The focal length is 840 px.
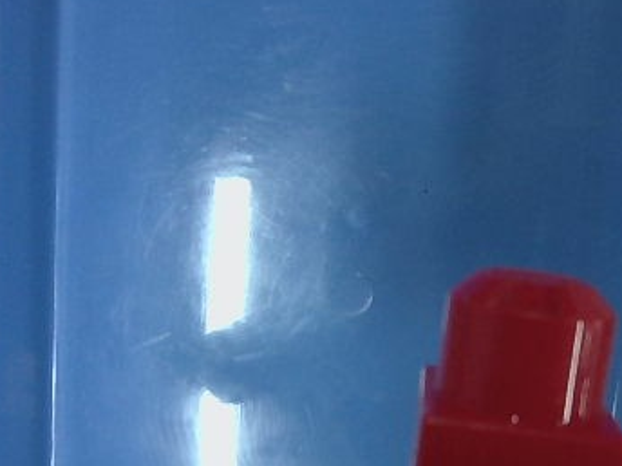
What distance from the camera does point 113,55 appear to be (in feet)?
1.005

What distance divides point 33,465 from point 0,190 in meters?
0.101

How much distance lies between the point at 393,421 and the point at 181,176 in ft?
0.392

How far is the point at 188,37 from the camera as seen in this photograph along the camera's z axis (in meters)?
0.305

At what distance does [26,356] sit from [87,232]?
4.9 cm

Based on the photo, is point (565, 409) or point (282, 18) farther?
point (282, 18)

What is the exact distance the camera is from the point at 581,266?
0.305 m

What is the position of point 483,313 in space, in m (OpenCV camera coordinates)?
(0.025, 0.012, 0.121)

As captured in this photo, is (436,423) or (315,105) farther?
(315,105)

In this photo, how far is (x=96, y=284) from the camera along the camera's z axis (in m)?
0.315

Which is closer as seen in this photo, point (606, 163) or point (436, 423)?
point (436, 423)

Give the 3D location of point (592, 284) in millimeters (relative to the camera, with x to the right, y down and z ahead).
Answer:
(106, 19, 306)

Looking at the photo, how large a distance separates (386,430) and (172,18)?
0.167 m

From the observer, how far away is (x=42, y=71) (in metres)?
0.301

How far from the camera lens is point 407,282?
30.9cm

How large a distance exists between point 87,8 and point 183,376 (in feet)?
0.437

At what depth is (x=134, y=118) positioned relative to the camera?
30.8cm

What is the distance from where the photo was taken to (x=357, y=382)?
0.314 meters

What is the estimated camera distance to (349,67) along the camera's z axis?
303 mm

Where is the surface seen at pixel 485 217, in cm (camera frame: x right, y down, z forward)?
(6.4, -0.6, 30.6)

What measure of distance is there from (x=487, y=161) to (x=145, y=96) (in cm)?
12.3
